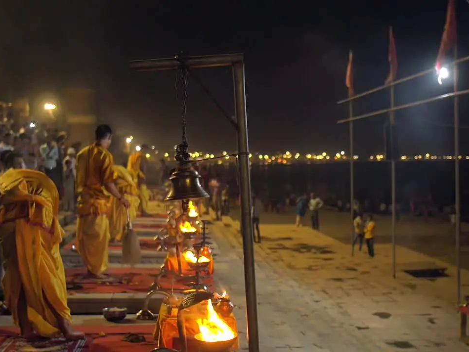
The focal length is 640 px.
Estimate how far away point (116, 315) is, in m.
7.191
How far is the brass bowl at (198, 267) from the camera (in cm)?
880.5
